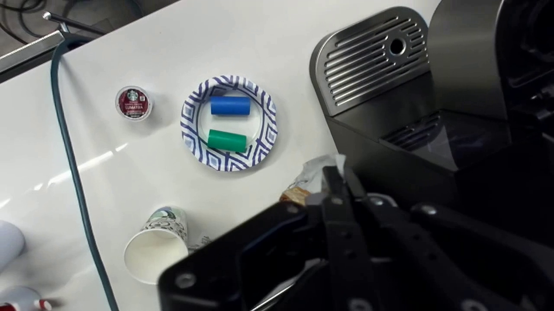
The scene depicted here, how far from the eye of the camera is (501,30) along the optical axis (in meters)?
0.260

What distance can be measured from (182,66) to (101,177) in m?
0.224

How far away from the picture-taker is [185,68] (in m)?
0.495

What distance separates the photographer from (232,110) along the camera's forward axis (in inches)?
19.70

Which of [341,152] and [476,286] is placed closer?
[476,286]

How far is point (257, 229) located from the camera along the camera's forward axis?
10.8 centimetres

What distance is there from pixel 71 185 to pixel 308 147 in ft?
1.296

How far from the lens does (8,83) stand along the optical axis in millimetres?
458

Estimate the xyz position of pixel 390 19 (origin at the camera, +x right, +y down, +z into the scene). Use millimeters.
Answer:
(173, -215, 497)

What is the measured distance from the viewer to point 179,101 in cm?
50.6

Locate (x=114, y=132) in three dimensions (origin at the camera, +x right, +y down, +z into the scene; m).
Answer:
(-0.259, -0.038, 0.500)

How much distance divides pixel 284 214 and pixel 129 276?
0.563 m

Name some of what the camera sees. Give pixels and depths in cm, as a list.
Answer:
- paper cup [158, 250]: 51.8 cm
- coffee pod [133, 103]: 45.3 cm
- packet [313, 174]: 17.2 cm
- patterned plate [190, 138]: 49.1 cm

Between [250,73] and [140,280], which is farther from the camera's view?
[250,73]

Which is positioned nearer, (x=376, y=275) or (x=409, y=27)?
(x=376, y=275)

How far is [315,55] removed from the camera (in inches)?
19.82

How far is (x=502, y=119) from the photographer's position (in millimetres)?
287

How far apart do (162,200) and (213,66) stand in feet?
0.793
